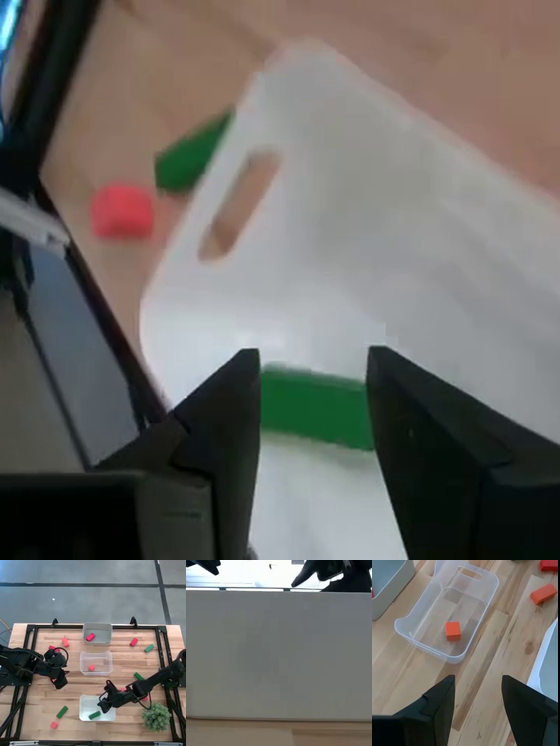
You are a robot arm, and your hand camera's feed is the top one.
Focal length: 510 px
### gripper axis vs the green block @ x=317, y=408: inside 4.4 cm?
nope

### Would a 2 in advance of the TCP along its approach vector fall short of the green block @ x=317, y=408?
yep

